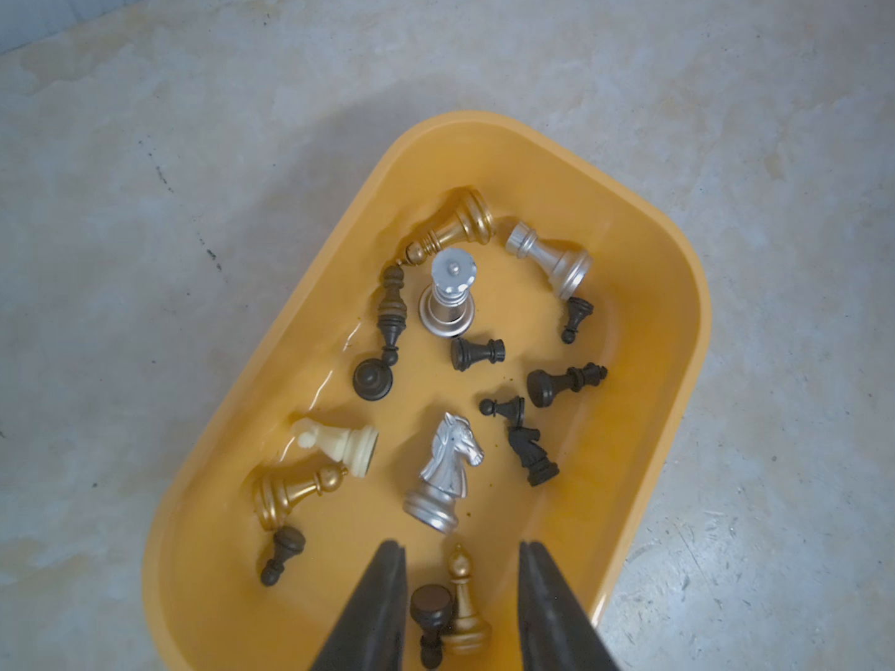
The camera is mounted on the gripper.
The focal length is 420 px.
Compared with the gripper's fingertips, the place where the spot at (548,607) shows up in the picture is lower.
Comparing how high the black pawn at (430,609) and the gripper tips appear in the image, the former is lower.
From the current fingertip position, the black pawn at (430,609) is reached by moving 0 inches to the left, 5 inches down and 2 inches forward.
